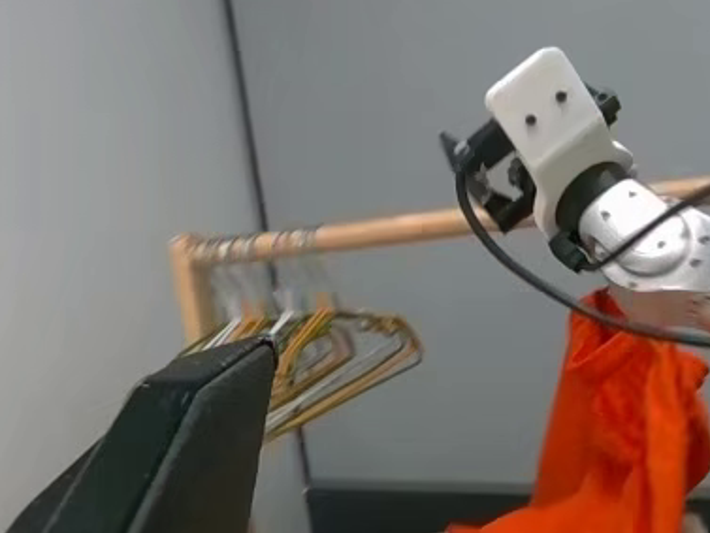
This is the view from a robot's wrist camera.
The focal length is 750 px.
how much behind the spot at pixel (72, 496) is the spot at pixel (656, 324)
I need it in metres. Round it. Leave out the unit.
0.32
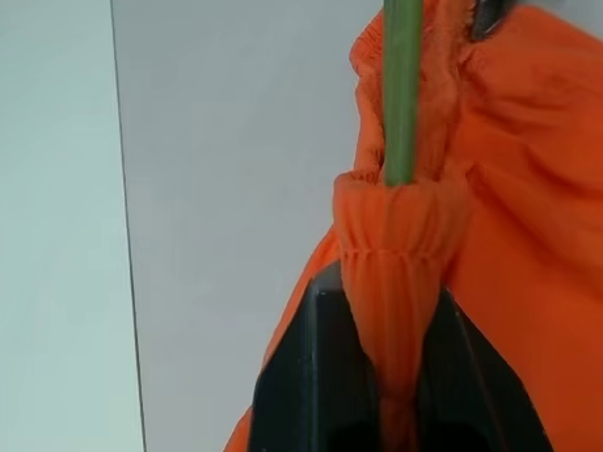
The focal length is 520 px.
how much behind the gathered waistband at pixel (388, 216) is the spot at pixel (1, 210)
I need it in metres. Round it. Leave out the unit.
0.36
